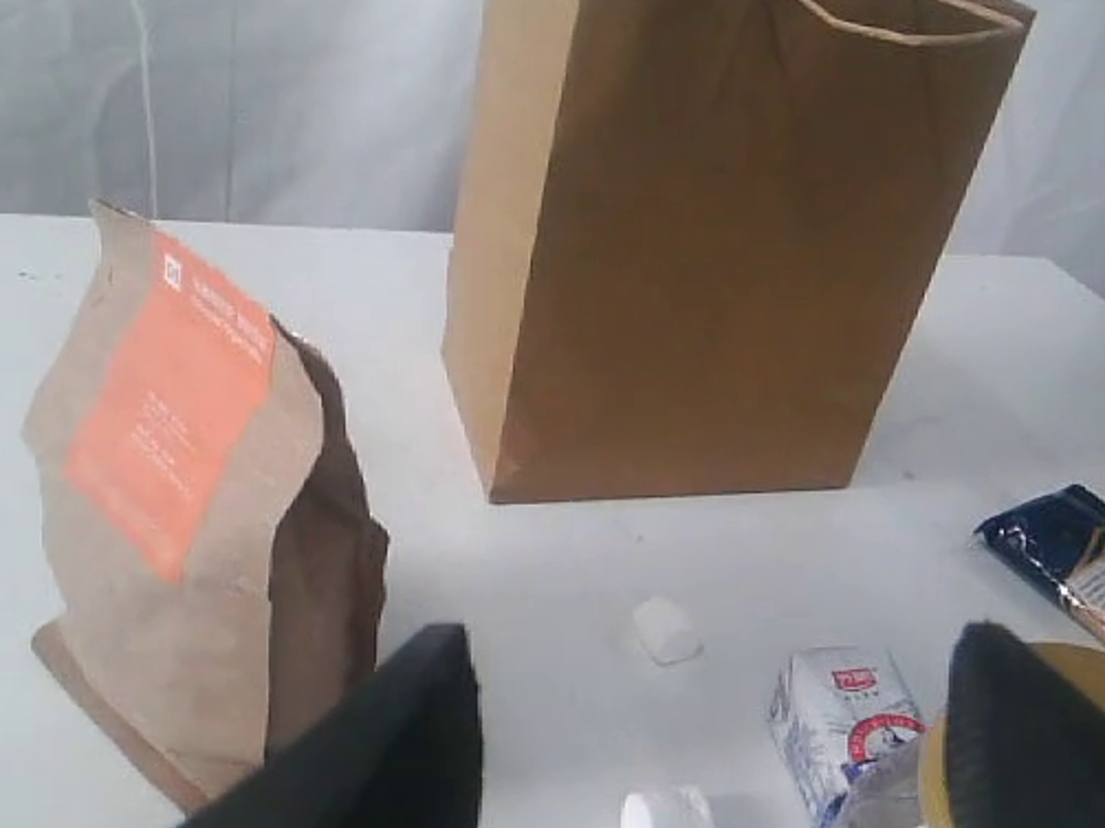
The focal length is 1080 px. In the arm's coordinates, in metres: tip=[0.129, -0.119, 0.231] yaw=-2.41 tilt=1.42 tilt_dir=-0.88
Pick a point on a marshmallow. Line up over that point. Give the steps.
Marshmallow: at (668, 824)
Where the gripper would land: below the picture
Gap right in the picture ~ 0.046 m
Gap up in the picture ~ 0.175 m
Picture right, in the arm's axes = (cos(yaw), sin(yaw)) = (cos(-2.41), sin(-2.41)) = (-0.744, -0.668)
Picture up, in the arm's axes = (-sin(yaw), cos(yaw)) = (0.668, -0.744)
Move = gap right * picture right + gap up * picture up = 0.046 * (-0.744, -0.668) + 0.175 * (0.668, -0.744) = (0.083, -0.161) m
Target = tip + move = (0.129, -0.119) + (0.083, -0.161) = (0.212, -0.280) m
Length of the move = sqrt(0.083**2 + (-0.161)**2) = 0.181 m
Lined up to begin with (within 0.02 m)? 0.181 >= 0.02, so no
